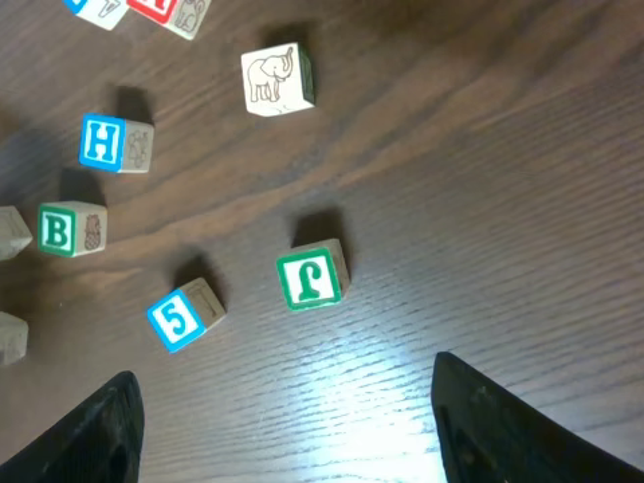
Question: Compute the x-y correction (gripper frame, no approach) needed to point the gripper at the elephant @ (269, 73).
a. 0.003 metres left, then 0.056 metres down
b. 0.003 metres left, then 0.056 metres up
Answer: b.

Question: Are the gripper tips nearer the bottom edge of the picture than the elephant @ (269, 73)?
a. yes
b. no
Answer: a.

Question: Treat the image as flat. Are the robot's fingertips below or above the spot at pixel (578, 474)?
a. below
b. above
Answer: b.

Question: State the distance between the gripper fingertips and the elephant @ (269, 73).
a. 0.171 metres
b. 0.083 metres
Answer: a.

